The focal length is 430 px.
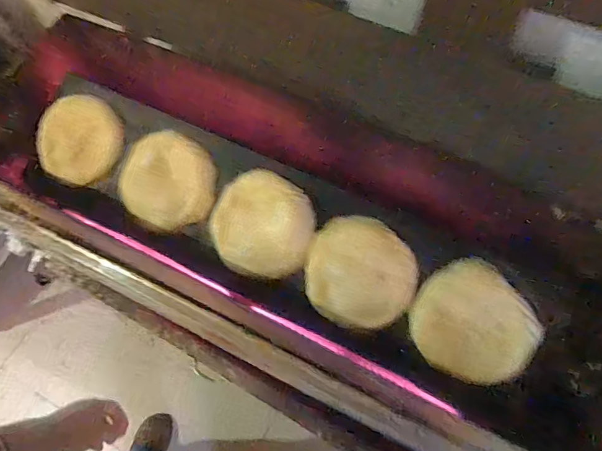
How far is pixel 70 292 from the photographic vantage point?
1351mm

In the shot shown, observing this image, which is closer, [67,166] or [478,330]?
[478,330]

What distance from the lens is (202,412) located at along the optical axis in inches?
49.35

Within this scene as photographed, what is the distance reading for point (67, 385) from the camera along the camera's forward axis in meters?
1.291

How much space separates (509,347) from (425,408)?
6.56 inches

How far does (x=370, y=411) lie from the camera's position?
24.60 inches

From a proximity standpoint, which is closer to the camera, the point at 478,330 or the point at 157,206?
the point at 478,330

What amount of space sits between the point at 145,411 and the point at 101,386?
0.158m

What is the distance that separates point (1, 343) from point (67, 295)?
0.232 metres

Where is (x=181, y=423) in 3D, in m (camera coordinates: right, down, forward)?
(-0.349, 0.582, 1.246)

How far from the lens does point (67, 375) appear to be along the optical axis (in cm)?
130.1

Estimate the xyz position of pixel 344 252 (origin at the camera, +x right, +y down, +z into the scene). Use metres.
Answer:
(0.055, 0.034, 0.540)

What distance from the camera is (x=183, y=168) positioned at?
23.14 inches

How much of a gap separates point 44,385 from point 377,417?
3.707ft

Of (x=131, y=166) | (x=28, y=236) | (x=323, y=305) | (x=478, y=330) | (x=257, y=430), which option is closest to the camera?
(x=478, y=330)

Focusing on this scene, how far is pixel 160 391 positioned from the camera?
4.165 ft

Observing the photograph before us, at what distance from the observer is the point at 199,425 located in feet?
4.069

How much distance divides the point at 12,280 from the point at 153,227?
3.176 ft

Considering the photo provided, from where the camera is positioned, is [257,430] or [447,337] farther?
[257,430]

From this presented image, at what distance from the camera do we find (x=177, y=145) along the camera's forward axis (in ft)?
1.939

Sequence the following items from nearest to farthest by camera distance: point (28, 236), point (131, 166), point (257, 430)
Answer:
point (131, 166) < point (28, 236) < point (257, 430)

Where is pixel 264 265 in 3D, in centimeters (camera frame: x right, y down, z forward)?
(-4.7, 5.1, 55.1)

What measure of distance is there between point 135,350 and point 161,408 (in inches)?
7.64
